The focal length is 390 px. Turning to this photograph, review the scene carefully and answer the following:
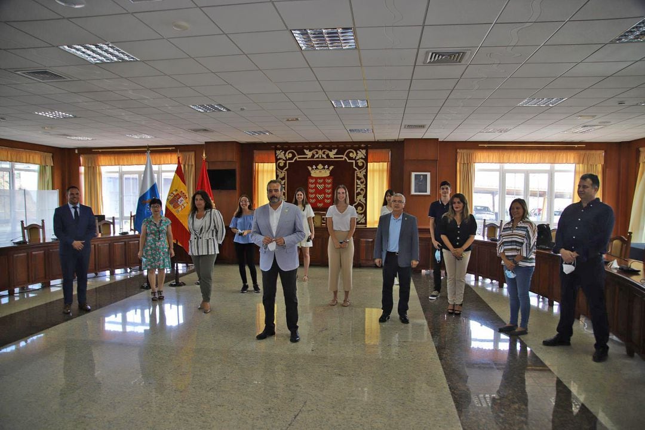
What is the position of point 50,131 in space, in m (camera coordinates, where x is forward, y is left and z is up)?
(8.33, 5.75, 1.77)

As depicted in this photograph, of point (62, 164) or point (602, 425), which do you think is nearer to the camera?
point (602, 425)

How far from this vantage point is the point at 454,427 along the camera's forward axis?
8.08 ft

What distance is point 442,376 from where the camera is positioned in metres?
3.21

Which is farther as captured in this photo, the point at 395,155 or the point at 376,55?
the point at 395,155

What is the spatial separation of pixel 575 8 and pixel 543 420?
2.86 metres

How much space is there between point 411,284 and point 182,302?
12.4ft

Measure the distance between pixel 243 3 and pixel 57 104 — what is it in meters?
4.63

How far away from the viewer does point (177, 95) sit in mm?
5402

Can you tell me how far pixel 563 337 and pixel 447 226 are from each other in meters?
1.66

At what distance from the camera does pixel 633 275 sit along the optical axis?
12.7ft

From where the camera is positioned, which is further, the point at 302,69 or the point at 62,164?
the point at 62,164

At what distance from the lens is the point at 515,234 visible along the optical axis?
13.5 feet

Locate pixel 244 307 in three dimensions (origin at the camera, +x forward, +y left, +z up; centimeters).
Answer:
(530, 105, -124)

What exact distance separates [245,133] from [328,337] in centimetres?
561

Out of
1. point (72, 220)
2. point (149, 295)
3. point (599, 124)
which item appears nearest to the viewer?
point (72, 220)

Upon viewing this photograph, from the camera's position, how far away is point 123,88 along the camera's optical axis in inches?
199

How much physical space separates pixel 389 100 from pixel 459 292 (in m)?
2.77

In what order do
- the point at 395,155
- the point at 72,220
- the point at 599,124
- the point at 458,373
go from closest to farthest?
the point at 458,373 < the point at 72,220 < the point at 599,124 < the point at 395,155

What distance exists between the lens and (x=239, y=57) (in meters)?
3.90

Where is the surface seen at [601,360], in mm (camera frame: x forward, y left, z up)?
(3533, -2503, -1306)

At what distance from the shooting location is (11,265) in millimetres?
6125

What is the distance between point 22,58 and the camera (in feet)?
13.1
